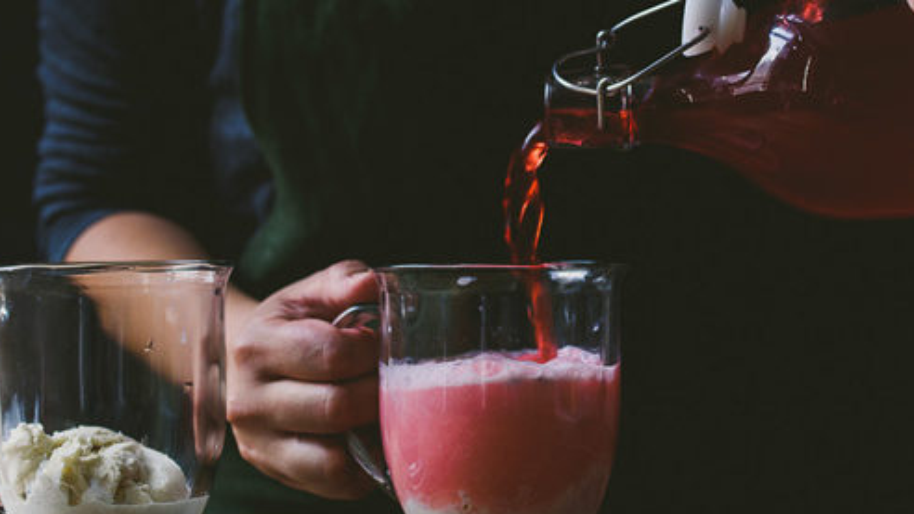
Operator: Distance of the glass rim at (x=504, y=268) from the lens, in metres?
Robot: Somewhere near 0.586 m.
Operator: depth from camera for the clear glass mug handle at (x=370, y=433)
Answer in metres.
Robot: Its depth is about 0.670 m.
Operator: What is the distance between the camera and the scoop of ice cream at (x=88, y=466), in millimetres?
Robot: Its depth is about 584 mm.
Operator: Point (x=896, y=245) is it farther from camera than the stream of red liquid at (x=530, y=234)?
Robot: yes
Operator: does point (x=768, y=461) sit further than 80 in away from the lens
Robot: no
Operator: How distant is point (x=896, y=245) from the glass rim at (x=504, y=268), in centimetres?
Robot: Around 28.2 cm.
